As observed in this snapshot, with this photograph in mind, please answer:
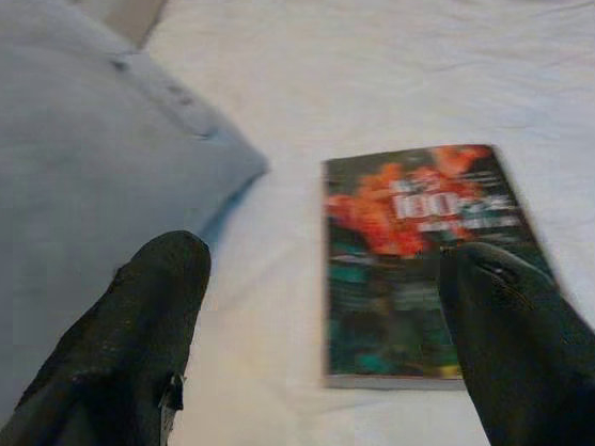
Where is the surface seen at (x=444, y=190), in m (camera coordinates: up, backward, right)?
(0.025, -0.335, 0.112)

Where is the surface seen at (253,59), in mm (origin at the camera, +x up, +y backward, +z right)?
(222, -593, -60)

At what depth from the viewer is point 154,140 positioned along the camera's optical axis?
257 mm

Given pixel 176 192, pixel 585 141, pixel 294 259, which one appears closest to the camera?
pixel 176 192

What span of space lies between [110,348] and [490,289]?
65 mm

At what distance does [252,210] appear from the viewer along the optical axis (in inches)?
13.88

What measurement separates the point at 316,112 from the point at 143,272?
0.406 metres

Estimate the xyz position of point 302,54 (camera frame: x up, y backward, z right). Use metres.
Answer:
(0.224, -0.582, 0.007)

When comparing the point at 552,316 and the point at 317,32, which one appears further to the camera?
the point at 317,32

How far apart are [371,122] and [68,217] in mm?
314

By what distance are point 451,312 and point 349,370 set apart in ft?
0.524

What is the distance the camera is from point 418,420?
8.98 inches

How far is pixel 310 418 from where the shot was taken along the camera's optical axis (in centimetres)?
23.2

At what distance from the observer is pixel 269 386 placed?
24.6cm

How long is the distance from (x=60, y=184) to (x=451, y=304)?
0.591ft

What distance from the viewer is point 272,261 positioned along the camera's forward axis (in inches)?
12.21

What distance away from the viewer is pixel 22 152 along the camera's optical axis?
0.193 m

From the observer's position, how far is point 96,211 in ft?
0.691

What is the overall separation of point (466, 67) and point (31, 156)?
0.462m

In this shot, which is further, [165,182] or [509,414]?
[165,182]

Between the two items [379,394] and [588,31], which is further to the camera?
[588,31]

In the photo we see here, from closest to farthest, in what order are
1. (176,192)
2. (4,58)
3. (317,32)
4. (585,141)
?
(4,58) → (176,192) → (585,141) → (317,32)

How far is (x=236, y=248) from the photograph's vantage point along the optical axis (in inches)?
12.72
